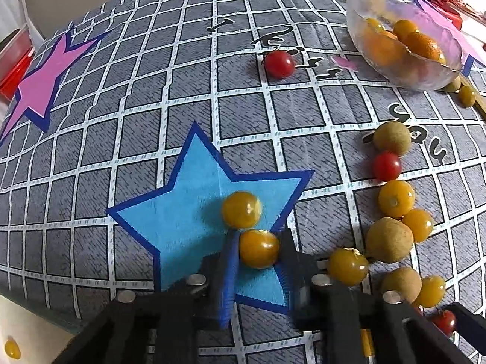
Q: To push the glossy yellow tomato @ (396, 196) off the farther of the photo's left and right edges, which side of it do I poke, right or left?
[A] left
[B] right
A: [B]
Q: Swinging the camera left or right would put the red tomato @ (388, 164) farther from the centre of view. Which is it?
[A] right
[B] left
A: [B]
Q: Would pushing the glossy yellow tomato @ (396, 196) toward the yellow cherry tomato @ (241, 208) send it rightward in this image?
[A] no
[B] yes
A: [A]
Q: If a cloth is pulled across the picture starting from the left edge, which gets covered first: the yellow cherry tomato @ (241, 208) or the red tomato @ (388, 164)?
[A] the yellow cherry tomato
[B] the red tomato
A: [A]
